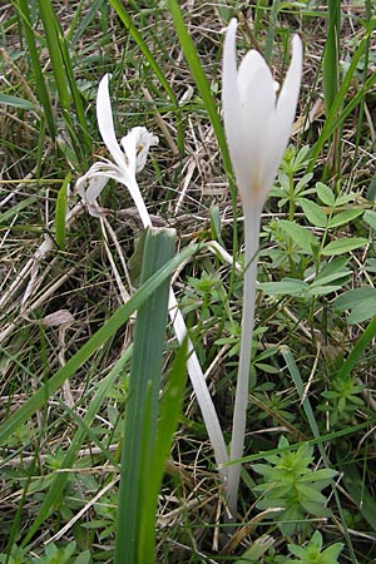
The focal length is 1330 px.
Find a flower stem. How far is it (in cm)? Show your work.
Position in the image: (245, 351)
Opposite edges: (232, 517), (252, 203)
Apparent size = sqrt((252 - 232)^2 + (517 - 203)^2) = 315 px
Physical size: about 8.2 cm
Distance = focal length * physical size / apparent size = 1330 * 8.2 / 315 = 34.6 cm
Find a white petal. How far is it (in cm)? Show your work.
Position in the image: (233, 110)
Opposite edges: (231, 20), (242, 197)
Apparent size = sqrt((242 - 231)^2 + (197 - 20)^2) = 177 px
Physical size: about 4.2 cm
Distance = focal length * physical size / apparent size = 1330 * 4.2 / 177 = 31.6 cm
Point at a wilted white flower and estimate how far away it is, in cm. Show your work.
Position in the image: (120, 156)
Opposite edges: (99, 214), (108, 74)
Apparent size = sqrt((108 - 99)^2 + (214 - 74)^2) = 140 px
Physical size: about 4.7 cm
Distance = focal length * physical size / apparent size = 1330 * 4.7 / 140 = 44.6 cm
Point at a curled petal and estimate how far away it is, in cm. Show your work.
Position in the image: (108, 122)
Opposite edges: (103, 77), (118, 166)
Apparent size = sqrt((118 - 103)^2 + (166 - 77)^2) = 90 px
Physical size: about 3.0 cm
Distance = focal length * physical size / apparent size = 1330 * 3.0 / 90 = 44.3 cm
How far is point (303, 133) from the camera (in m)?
0.529
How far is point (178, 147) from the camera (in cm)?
53.8
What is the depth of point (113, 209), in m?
0.507
